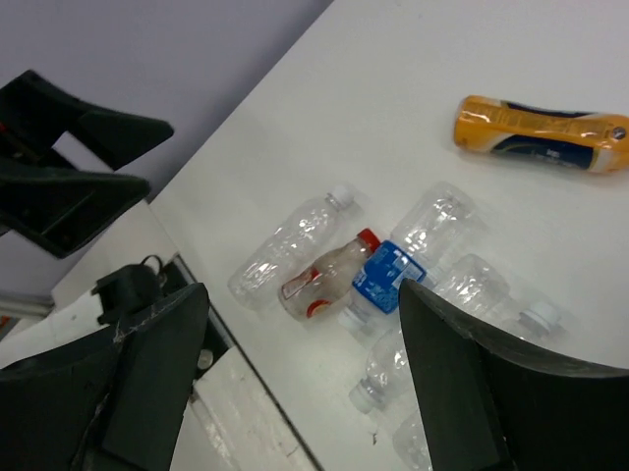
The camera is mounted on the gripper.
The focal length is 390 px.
What's the depth of pixel column 239, row 69 in this frame?
(a) 0.327 metres
(b) 3.440 metres
(c) 1.570 metres
(d) 0.716 metres
-> (d)
distance from pixel column 334, row 183 to pixel column 512, row 83?
(a) 0.274 metres
(b) 0.430 metres
(c) 0.673 metres
(d) 1.055 metres
-> (a)
distance from camera to pixel column 512, row 83?
(a) 3.477 metres
(b) 0.514 metres
(c) 0.972 metres
(d) 1.839 metres
-> (b)
